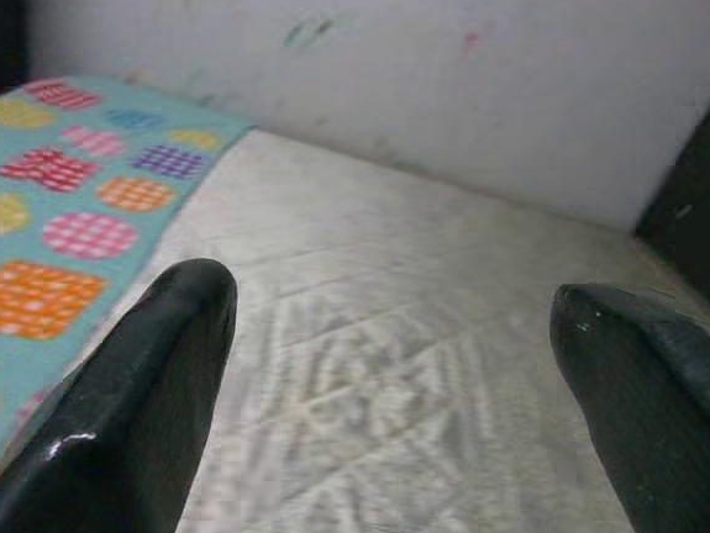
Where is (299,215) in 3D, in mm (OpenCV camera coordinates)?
(-114, -106, 1046)

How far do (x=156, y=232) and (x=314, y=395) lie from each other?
0.41m

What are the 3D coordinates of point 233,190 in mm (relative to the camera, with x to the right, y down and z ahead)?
(-252, -159, 1056)

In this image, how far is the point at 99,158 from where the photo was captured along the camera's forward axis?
1.00m

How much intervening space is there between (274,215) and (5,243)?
45.2cm

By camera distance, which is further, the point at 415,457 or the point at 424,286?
the point at 424,286

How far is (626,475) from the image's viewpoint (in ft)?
0.25

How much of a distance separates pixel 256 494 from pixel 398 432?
7.61 inches

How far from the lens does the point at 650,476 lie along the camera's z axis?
71 millimetres

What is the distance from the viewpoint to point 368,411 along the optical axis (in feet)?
2.08

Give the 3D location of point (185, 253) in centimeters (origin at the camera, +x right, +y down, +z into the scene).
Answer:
(-27.2, -2.1, 81.7)

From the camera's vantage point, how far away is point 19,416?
0.50 m

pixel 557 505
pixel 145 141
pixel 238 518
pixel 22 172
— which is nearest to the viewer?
pixel 238 518

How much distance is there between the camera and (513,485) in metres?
0.60

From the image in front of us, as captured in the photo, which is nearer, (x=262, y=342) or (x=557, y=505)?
(x=557, y=505)

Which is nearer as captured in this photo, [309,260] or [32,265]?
[32,265]

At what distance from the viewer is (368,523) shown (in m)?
0.51

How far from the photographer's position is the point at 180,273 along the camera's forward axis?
0.297 ft

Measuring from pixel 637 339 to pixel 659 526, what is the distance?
26 millimetres

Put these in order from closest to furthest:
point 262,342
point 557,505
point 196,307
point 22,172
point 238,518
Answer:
point 196,307, point 238,518, point 557,505, point 262,342, point 22,172

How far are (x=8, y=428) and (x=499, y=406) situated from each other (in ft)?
1.91

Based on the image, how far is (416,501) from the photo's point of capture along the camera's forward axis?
0.54m

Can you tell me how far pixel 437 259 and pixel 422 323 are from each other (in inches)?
9.84
